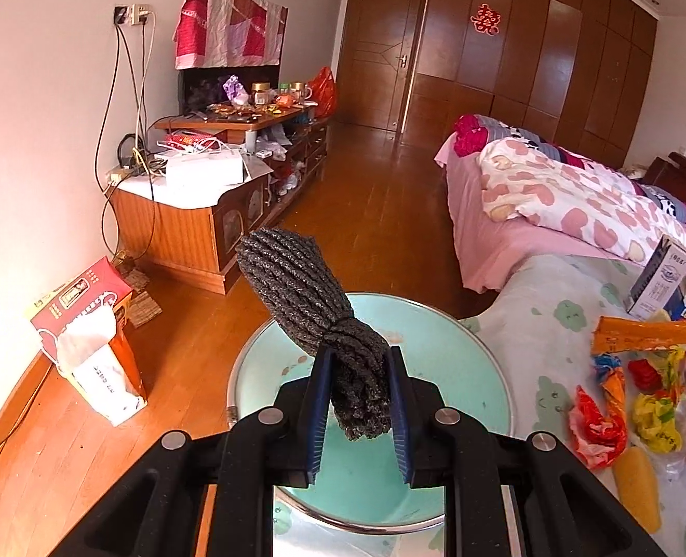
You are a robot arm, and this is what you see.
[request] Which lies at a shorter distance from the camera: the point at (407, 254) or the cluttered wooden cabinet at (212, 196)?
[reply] The cluttered wooden cabinet at (212, 196)
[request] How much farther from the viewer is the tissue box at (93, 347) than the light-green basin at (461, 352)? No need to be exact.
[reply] 32 cm
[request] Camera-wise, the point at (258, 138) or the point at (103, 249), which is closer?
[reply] The point at (103, 249)
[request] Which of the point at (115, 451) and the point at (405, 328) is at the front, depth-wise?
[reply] The point at (405, 328)
